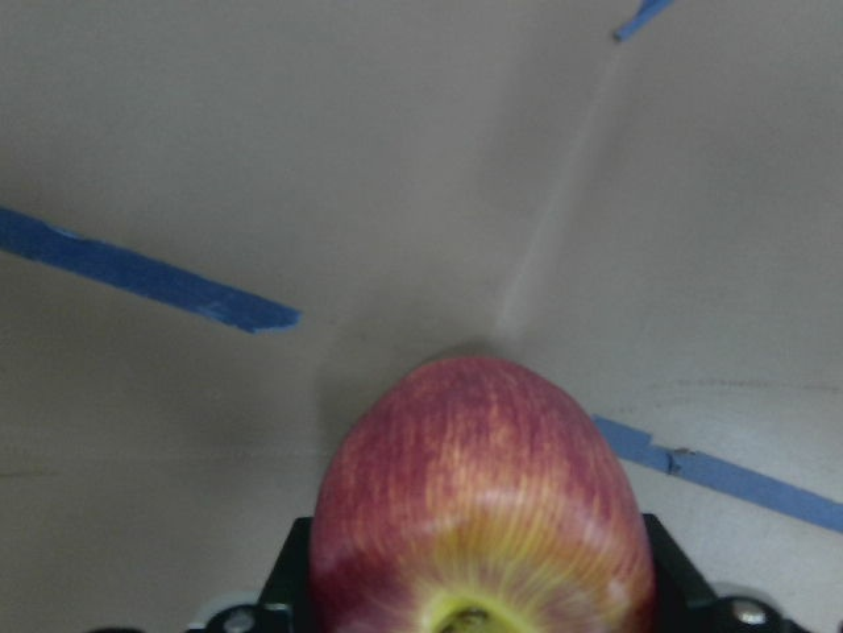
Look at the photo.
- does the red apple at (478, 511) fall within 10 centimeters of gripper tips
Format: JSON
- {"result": true}
